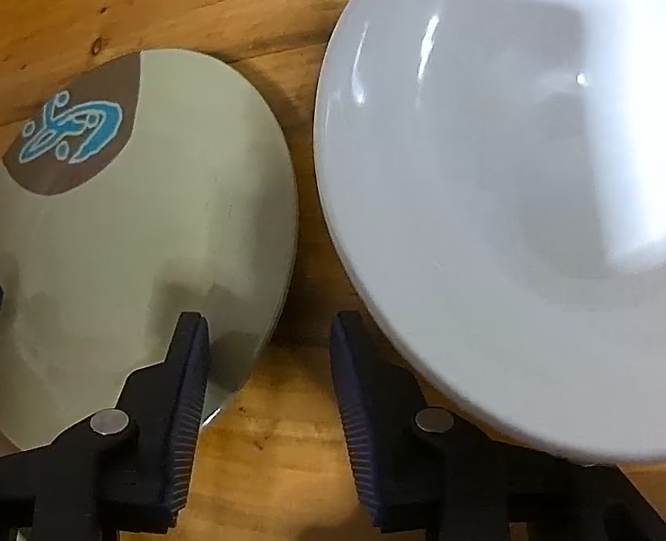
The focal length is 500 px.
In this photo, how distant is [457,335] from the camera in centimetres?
7.0

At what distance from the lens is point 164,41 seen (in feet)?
0.613

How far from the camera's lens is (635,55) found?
89 millimetres

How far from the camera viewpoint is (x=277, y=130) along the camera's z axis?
0.135 metres

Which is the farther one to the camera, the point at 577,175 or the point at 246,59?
the point at 246,59

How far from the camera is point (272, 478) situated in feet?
0.430

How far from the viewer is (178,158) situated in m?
0.154

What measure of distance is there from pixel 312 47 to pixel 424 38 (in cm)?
8.6

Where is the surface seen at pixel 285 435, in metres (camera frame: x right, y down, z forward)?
(-0.012, 0.047, 0.133)

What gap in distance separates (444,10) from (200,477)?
13.8 centimetres

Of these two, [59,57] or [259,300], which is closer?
[259,300]

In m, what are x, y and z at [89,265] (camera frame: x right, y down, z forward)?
(-0.084, 0.000, 0.158)

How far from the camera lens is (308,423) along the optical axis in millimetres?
132

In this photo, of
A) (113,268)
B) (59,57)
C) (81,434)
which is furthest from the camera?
(59,57)

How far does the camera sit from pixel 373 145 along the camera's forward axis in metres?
0.082

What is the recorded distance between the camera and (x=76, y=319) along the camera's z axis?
0.154 m

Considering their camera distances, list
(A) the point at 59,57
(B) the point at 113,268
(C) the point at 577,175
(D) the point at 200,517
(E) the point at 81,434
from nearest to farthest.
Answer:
(E) the point at 81,434, (C) the point at 577,175, (D) the point at 200,517, (B) the point at 113,268, (A) the point at 59,57

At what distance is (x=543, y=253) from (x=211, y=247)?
9.2 centimetres

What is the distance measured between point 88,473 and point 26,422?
0.102m

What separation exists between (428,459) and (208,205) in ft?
0.336

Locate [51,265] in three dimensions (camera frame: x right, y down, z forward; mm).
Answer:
(-104, 1, 164)

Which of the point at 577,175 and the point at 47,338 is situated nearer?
the point at 577,175
